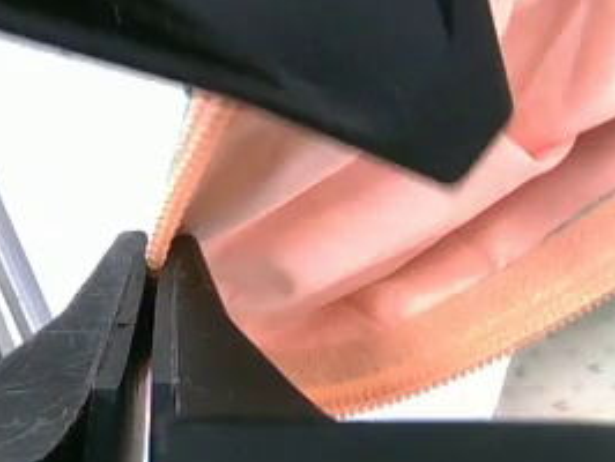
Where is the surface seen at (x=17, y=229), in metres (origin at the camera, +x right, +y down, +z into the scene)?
(-0.089, 0.000, 0.270)

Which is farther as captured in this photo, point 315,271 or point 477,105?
point 315,271

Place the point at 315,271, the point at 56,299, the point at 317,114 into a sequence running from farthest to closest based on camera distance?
1. the point at 56,299
2. the point at 315,271
3. the point at 317,114

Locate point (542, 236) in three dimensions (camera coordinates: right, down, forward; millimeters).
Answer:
(43, 1, 174)

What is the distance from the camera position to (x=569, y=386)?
182mm

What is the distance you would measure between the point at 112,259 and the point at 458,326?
7.0 centimetres

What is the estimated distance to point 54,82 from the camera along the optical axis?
26.1 cm

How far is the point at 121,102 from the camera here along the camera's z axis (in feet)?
0.824

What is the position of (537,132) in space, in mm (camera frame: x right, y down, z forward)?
(41, -18, 171)

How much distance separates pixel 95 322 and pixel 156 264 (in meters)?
0.026

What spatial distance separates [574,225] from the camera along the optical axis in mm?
168

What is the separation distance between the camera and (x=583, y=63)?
169mm

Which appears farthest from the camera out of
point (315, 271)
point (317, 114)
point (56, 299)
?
point (56, 299)

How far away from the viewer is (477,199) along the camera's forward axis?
0.169m

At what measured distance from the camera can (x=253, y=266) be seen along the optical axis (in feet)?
0.538

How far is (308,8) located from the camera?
92 millimetres

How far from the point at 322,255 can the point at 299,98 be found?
7.3 centimetres

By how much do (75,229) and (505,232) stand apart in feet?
0.437

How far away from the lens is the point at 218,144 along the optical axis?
12.8cm

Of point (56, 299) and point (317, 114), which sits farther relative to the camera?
point (56, 299)

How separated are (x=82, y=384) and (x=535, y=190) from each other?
0.373 ft

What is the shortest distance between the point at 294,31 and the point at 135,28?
1.7 cm
